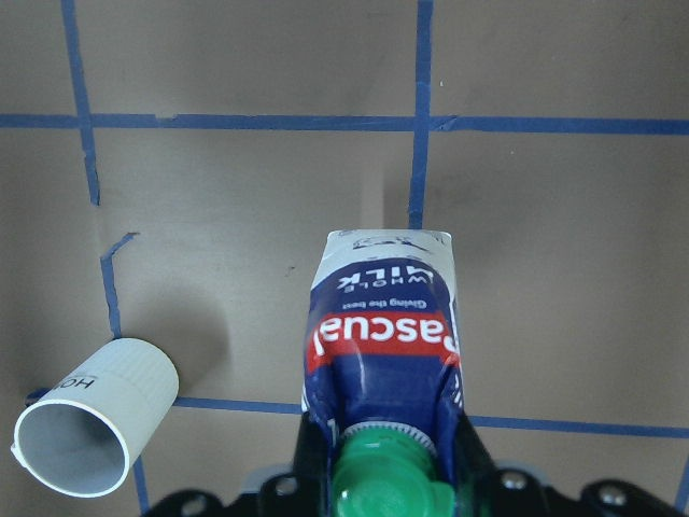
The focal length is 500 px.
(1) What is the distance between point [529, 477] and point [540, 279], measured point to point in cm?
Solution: 27.9
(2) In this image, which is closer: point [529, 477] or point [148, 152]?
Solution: point [529, 477]
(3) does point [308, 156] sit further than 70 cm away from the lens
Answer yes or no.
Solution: no
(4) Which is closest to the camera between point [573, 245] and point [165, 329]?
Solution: point [573, 245]
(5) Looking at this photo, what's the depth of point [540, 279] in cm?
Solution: 37.0
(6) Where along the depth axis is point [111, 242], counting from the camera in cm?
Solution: 39.5
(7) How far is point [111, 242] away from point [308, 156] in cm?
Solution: 17.4
